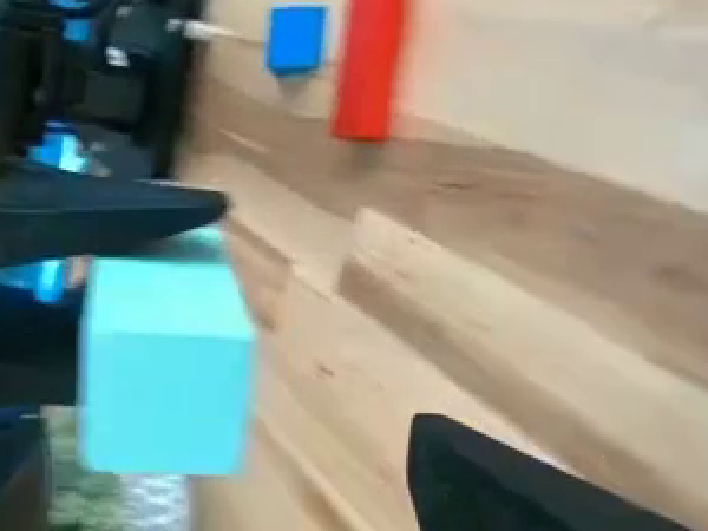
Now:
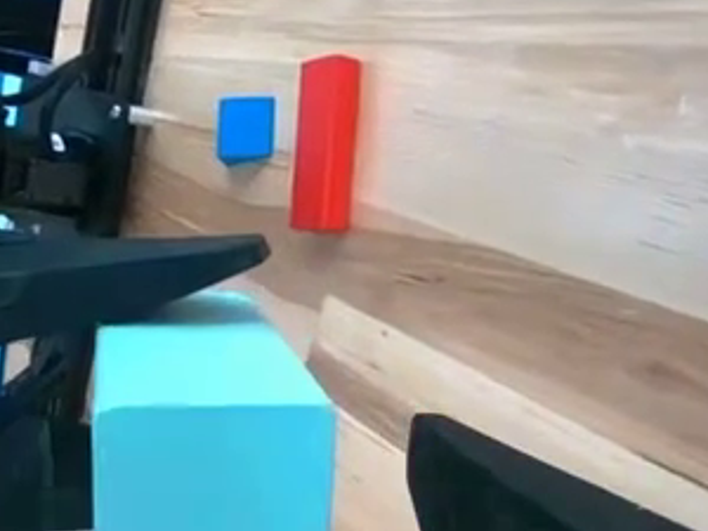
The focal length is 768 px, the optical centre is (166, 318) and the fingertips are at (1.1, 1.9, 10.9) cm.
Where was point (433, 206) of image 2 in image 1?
[469, 112]
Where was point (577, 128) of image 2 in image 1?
[617, 24]
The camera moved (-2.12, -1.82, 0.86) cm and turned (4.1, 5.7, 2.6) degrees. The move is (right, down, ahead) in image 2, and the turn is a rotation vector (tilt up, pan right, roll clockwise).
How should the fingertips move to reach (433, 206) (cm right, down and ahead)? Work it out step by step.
In image 1: (469, 112)
Lens distortion: small
With the camera's turn undone = (469, 112) rotated by (-4.1, -5.7, -2.6) degrees = (372, 164)
Shift in x = 372 - 433 = -61 px
Pixels from centre = 372 - 166 = 206 px
Depth = (focal length · move right - pixels from centre · move ahead) / shift = (768 · (-2.12) - 206 · 0.86) / (-61) = (-1628.16 - 177.16) / (-61) = -1805.32 / (-61) = 29.6 cm
Right of the camera = (x - centre x) · depth / focal length = (433 - 166) · 29.6 / 768 = 10.3 cm
Down from the camera = (y - centre y) · depth / focal length = (206 - 318) · 29.6 / 768 = -4.3 cm
Offset = (right, down, depth) - fingertips = (10.3, -4.3, 29.6) - (1.1, 1.9, 10.9) = (9.2, -6.2, 18.7) cm
Between the fingers? no
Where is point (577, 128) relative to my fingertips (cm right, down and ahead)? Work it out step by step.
In image 1: (617, 24)
Lens distortion: small
With the camera's turn undone = (617, 24) rotated by (-4.1, -5.7, -2.6) degrees = (499, 81)
Shift in x = 499 - 577 = -78 px
Pixels from centre = 499 - 166 = 333 px
Depth = (focal length · move right - pixels from centre · move ahead) / shift = (768 · (-2.12) - 333 · 0.86) / (-78) = (-1628.16 - 286.38) / (-78) = -1914.54 / (-78) = 24.5 cm
Right of the camera = (x - centre x) · depth / focal length = (577 - 166) · 24.5 / 768 = 13.1 cm
Down from the camera = (y - centre y) · depth / focal length = (128 - 318) · 24.5 / 768 = -6.1 cm
Offset = (right, down, depth) - fingertips = (13.1, -6.1, 24.5) - (1.1, 1.9, 10.9) = (12.0, -8.0, 13.6) cm
Between the fingers? no
